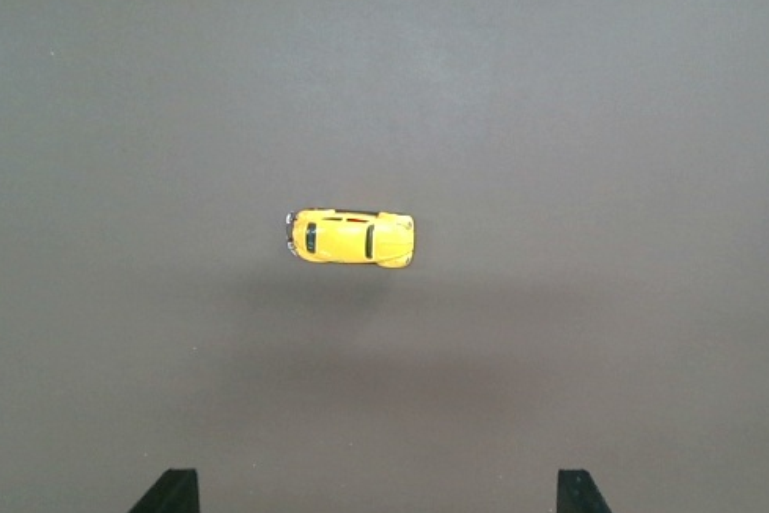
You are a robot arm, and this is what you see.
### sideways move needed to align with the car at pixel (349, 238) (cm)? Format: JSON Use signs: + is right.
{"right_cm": -4.8}

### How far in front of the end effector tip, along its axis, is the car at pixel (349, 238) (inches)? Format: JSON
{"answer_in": 14.1}

